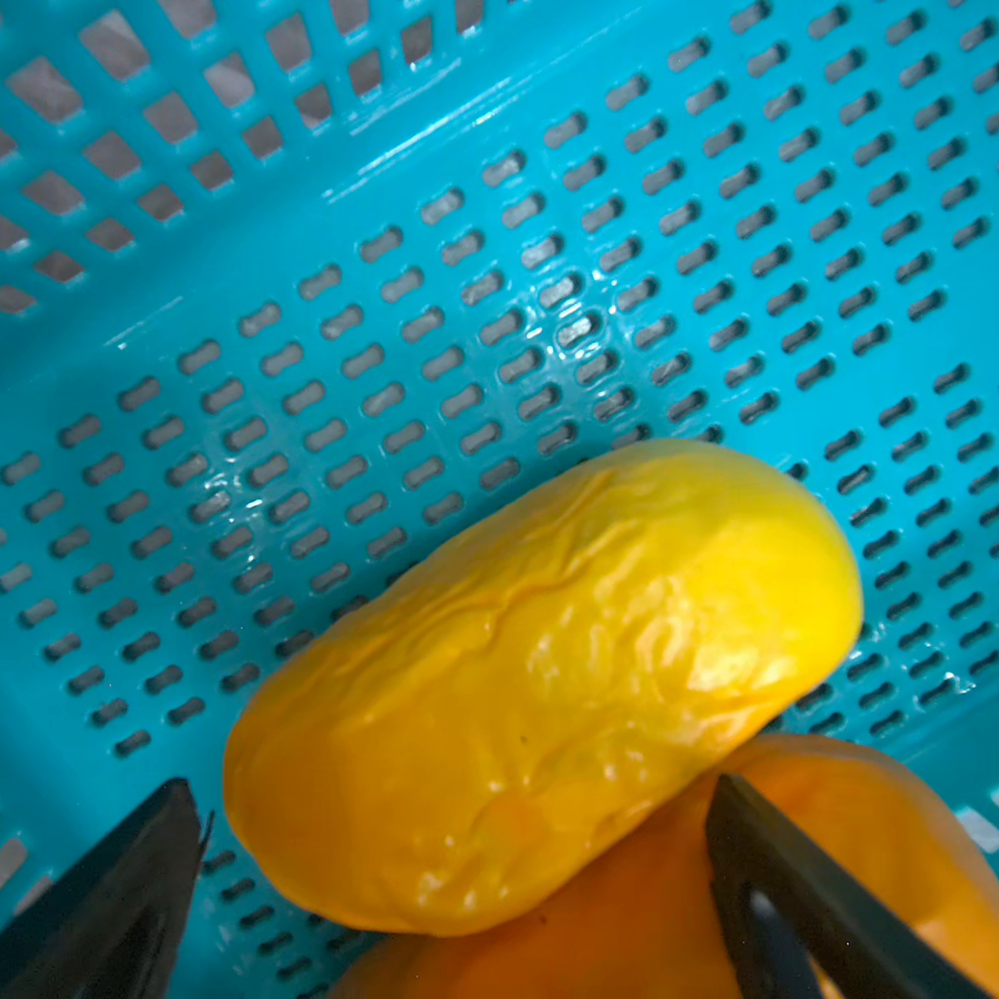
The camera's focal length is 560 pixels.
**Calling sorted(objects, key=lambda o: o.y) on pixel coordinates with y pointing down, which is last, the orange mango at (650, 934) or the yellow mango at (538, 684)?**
the orange mango

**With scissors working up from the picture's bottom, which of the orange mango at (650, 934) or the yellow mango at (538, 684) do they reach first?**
the orange mango

